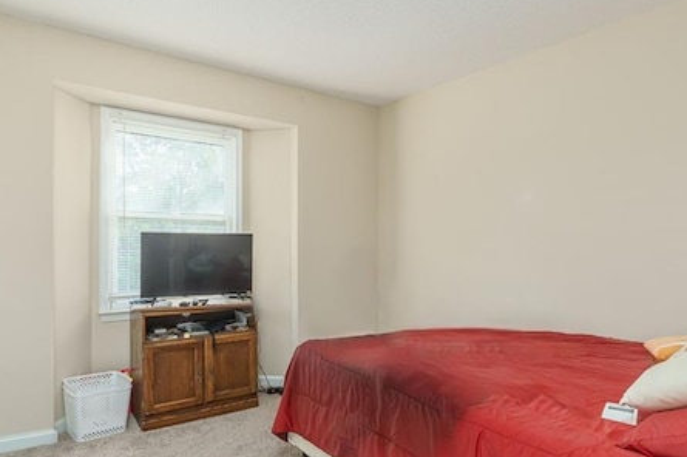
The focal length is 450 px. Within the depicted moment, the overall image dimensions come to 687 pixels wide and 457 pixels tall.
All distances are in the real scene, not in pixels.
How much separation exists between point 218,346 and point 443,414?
2.30 m

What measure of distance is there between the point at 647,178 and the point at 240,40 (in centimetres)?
266

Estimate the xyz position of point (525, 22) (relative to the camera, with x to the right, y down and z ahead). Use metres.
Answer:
(1.10, -1.23, 2.78)

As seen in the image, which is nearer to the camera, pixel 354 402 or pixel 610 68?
pixel 354 402

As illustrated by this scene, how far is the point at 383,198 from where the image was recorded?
14.4ft

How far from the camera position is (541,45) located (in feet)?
10.1

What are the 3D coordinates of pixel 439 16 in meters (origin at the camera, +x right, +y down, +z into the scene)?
(0.57, -1.24, 2.74)

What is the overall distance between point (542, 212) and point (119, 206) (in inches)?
122

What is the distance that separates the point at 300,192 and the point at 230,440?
6.72 ft

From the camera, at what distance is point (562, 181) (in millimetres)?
2967

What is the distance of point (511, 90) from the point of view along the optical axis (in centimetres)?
331

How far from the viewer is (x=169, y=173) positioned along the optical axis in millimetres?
3774

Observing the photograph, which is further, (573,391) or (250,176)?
(250,176)

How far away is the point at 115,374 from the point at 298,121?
244 centimetres

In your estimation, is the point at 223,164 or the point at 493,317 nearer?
the point at 493,317

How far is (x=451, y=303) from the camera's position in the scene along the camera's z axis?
369cm

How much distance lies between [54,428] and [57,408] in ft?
0.52

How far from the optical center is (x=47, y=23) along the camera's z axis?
296 centimetres

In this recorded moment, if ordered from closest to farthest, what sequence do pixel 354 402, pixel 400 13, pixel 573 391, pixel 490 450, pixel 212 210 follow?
pixel 490 450
pixel 573 391
pixel 354 402
pixel 400 13
pixel 212 210

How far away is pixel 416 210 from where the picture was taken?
4041mm

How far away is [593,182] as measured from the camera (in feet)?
9.21

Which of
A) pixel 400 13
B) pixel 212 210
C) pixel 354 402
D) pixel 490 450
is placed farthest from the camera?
pixel 212 210

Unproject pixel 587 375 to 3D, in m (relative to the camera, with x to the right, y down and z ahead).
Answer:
(1.00, 0.61, 1.80)
